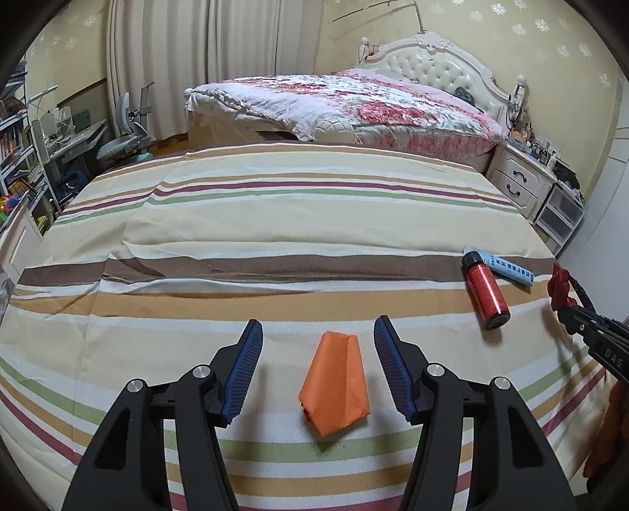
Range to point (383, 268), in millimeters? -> Around 188 mm.
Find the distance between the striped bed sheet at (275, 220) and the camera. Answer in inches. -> Around 8.6 in.
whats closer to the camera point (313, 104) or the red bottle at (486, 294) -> The red bottle at (486, 294).
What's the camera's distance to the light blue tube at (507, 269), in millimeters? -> Around 185 mm.
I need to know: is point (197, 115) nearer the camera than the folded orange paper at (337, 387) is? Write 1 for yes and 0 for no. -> 0
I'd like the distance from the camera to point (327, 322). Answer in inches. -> Around 6.0 in.
